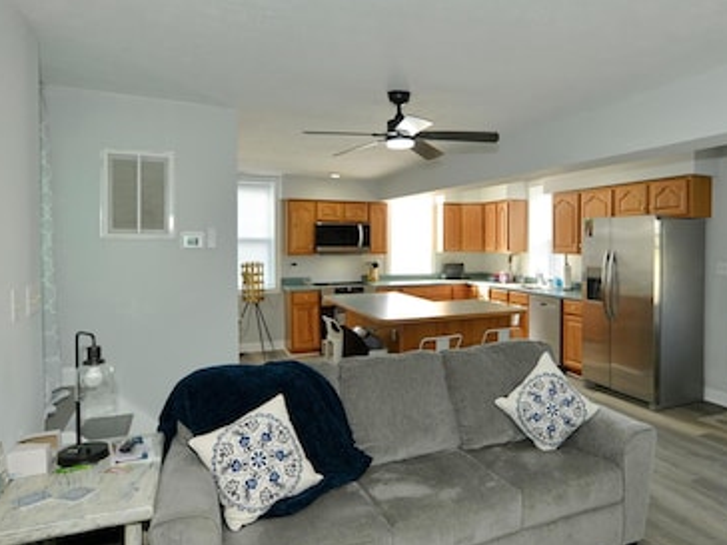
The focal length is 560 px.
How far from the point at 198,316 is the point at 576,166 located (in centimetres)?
320

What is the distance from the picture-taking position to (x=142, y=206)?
4199mm

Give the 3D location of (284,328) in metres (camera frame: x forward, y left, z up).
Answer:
(8.31, 1.09, -0.80)

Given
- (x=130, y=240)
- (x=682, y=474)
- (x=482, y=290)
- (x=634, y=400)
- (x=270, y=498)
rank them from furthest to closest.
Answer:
(x=482, y=290)
(x=634, y=400)
(x=130, y=240)
(x=682, y=474)
(x=270, y=498)

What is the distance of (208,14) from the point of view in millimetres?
2648

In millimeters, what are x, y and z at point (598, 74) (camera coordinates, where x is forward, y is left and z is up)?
(3243, -1457, 1223)

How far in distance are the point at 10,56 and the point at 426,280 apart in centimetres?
687

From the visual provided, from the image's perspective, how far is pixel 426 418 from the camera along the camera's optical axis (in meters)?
2.94

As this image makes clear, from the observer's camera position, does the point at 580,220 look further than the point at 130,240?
Yes

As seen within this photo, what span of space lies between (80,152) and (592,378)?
500 centimetres

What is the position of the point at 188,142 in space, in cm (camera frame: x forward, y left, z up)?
(430, 126, 97)

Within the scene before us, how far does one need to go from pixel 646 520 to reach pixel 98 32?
3741mm

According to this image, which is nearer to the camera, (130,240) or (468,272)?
(130,240)

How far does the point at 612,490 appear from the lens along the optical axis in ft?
8.40

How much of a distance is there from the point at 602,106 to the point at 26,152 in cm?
361

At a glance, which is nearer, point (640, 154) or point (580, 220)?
point (640, 154)

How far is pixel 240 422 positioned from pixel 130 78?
2.45 m

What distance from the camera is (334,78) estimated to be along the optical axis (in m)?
3.55

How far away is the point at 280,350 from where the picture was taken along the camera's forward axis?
27.1ft

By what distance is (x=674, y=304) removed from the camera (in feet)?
15.8

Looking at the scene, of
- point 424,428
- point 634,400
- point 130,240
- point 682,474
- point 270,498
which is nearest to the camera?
point 270,498

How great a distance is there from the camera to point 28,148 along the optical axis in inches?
117

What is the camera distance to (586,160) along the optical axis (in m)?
4.14
